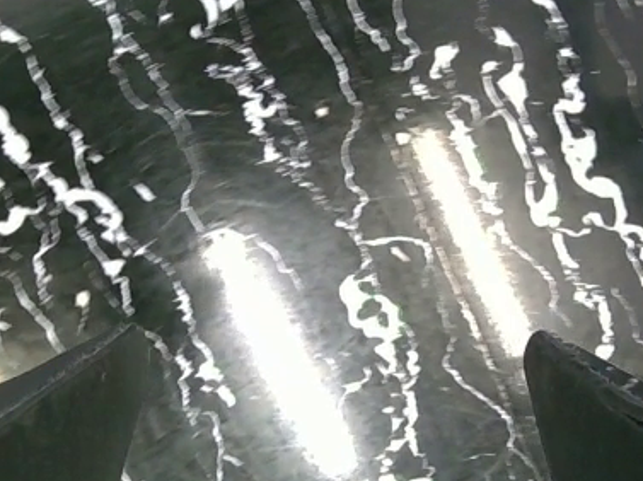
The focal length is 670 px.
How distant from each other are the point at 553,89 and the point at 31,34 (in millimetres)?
291

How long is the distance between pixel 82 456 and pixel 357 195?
26.5 cm

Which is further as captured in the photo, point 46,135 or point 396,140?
point 396,140

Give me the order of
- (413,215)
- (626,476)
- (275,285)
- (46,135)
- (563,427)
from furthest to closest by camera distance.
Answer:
(413,215)
(275,285)
(46,135)
(563,427)
(626,476)

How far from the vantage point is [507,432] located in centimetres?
39.0

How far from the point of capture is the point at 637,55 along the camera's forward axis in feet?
1.389

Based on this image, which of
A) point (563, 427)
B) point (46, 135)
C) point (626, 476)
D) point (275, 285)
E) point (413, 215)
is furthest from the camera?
point (413, 215)

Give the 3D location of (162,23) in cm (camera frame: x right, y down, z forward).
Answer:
(-7.8, -10.8, 33.5)

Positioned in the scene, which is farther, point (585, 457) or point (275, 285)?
point (275, 285)

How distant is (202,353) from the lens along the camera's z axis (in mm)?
337

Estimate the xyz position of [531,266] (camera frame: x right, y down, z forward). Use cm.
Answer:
(12.7, 1.6, 39.7)

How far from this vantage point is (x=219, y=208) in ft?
1.120

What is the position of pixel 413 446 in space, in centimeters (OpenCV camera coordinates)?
(5.2, 11.7, 37.2)

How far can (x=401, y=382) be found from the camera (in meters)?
0.370

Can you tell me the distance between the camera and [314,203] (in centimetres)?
35.7

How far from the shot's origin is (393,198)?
370mm

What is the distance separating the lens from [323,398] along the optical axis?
1.168ft

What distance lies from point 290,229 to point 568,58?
0.207m

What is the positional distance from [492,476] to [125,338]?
0.312m

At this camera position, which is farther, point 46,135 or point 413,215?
point 413,215

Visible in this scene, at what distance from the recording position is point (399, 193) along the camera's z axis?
0.372 m

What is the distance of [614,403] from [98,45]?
11.74 inches

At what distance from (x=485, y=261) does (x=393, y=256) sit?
5.9 centimetres
